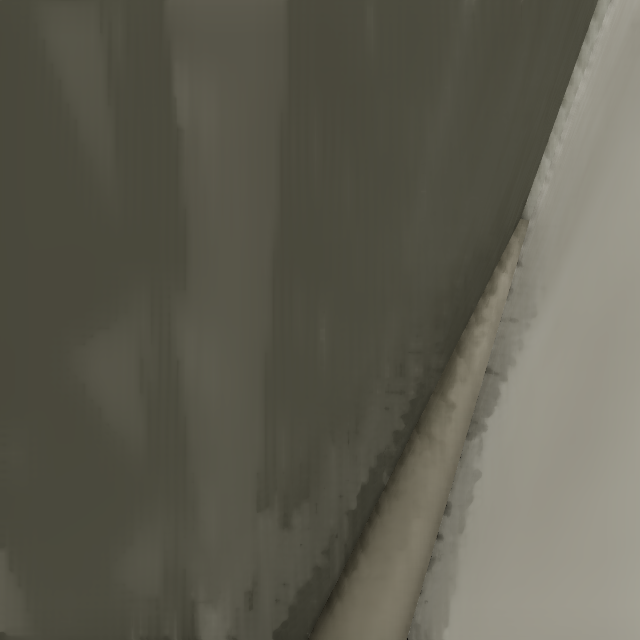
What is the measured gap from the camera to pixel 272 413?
18.4 centimetres

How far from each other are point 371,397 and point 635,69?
1.223ft

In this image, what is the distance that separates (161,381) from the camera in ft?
0.362

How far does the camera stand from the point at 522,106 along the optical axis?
747mm

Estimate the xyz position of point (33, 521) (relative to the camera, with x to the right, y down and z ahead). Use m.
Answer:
(-0.069, 0.049, 0.088)

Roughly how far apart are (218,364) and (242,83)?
89 millimetres

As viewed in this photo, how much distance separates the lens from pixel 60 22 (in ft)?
0.206

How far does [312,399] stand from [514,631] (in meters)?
0.137

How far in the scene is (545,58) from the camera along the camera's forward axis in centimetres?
85.1

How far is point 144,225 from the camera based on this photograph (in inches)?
3.51

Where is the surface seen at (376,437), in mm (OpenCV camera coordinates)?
(74, 153, 477)

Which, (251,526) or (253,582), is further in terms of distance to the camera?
(253,582)

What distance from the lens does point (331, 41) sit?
0.427 ft

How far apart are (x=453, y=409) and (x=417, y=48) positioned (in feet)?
3.189

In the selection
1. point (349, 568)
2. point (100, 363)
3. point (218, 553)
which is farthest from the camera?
point (349, 568)

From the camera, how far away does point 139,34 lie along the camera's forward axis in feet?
0.244

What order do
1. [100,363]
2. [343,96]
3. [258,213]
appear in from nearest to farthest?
[100,363], [258,213], [343,96]

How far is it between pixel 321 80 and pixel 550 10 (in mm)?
804

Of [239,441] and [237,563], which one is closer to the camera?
[239,441]

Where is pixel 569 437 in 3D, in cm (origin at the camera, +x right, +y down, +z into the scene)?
(9.6, 4.5, 14.0)

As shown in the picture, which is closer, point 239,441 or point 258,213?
point 258,213

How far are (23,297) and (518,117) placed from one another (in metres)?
0.916

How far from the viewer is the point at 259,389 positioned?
0.165 metres
